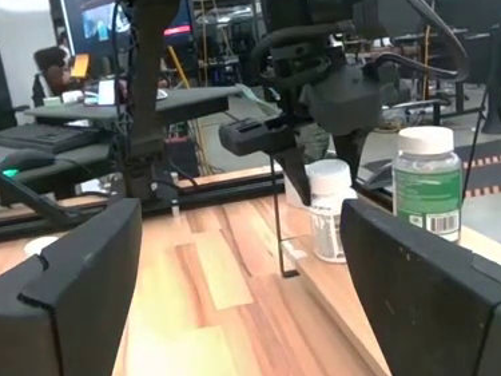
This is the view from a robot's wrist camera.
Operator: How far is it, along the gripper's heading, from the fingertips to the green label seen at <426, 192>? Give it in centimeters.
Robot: 27.5 cm.
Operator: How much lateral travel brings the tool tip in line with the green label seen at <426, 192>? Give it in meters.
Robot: 0.203 m right.
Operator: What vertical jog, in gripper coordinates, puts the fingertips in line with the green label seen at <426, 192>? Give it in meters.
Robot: 0.138 m down.
